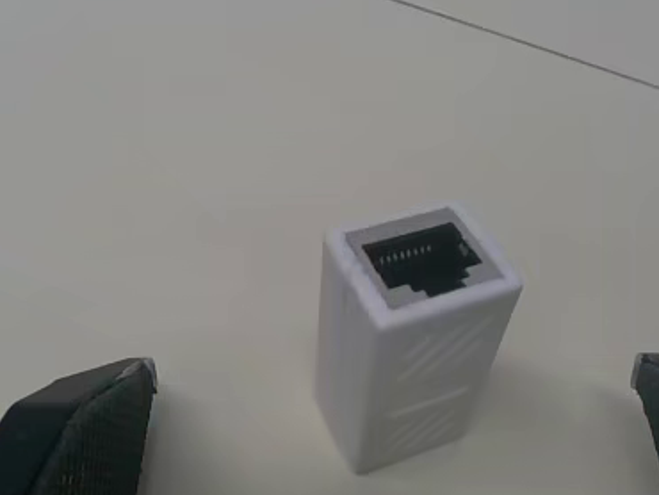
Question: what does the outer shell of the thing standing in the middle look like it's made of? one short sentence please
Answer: it looks like it's made of hard plastic.

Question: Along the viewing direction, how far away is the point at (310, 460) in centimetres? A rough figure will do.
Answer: 11 centimeters

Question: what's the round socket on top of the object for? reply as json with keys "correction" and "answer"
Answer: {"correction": "the socket isn't round, it's a roughly rectangular opening with a stepped edge", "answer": "it looks like a port for plugging in a network cable"}

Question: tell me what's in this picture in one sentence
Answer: a small white ethernet coupler stands upright on a pale, plain surface, with the dark tips of a gripper showing at the left and right edges.

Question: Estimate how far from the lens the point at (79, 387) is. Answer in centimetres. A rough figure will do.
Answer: 8 centimeters

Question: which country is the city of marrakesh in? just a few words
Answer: it's in morocco

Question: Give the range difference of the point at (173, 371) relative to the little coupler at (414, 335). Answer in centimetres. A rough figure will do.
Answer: 3 centimeters

